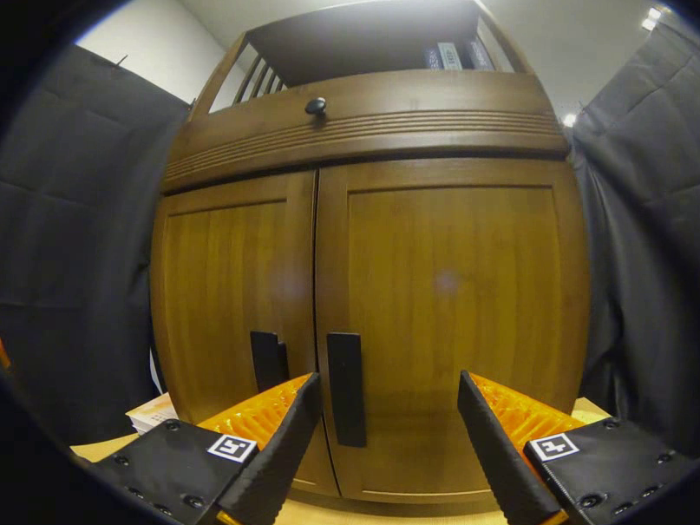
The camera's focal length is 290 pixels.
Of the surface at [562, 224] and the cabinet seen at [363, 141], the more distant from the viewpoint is the cabinet seen at [363, 141].
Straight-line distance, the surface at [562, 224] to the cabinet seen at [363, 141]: 0.229 m.
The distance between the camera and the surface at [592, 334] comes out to 0.751 m.
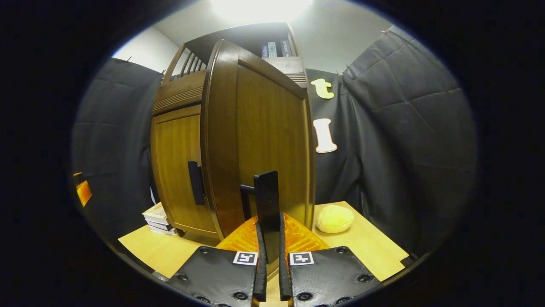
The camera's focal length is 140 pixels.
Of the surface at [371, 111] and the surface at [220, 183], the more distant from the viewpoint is the surface at [371, 111].
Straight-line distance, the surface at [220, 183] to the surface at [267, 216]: 0.062 m.
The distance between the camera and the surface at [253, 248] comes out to 0.073 m.
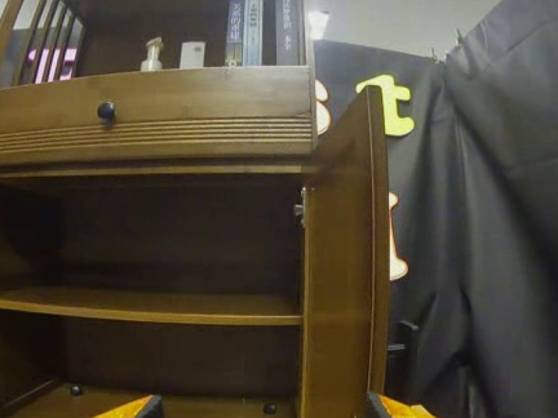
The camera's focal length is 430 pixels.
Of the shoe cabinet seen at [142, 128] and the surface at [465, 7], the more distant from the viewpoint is the surface at [465, 7].
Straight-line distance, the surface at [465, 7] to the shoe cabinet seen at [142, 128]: 1.749 m.
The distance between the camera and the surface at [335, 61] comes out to 1.518 m.
